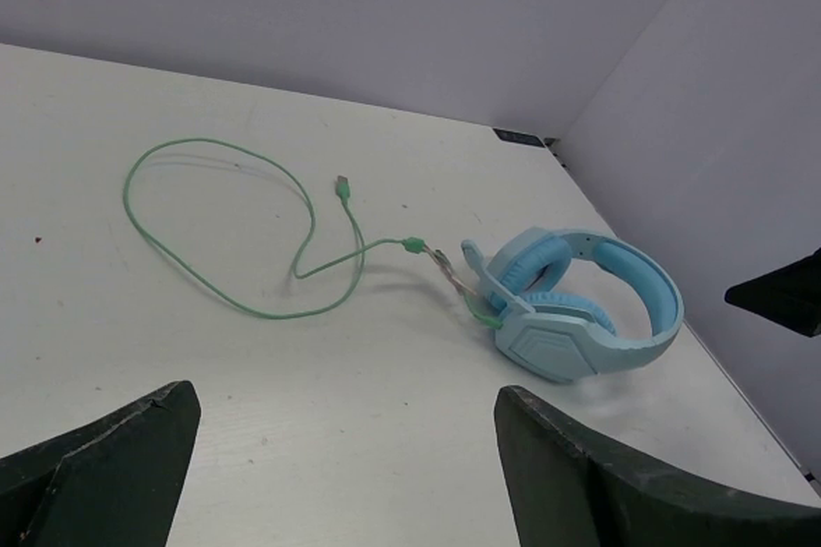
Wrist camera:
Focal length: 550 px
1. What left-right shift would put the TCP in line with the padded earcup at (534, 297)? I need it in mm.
176 mm to the right.
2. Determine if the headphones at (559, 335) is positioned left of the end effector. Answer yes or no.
No.
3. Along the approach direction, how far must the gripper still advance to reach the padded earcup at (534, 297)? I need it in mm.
301 mm.
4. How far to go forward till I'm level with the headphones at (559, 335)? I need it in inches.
10.1 in.
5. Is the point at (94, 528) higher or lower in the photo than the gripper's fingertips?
Lower.
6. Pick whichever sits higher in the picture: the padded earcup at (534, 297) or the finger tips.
The padded earcup at (534, 297).
